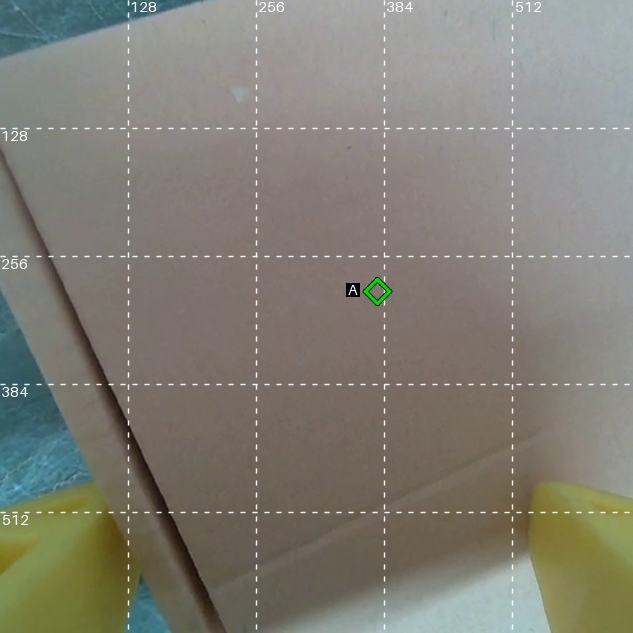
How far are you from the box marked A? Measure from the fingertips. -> about 0.040 m
